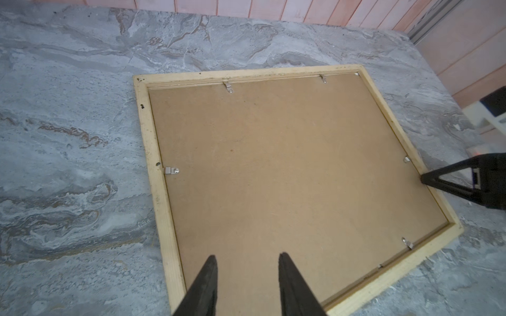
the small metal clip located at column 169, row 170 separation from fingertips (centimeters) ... 15.9
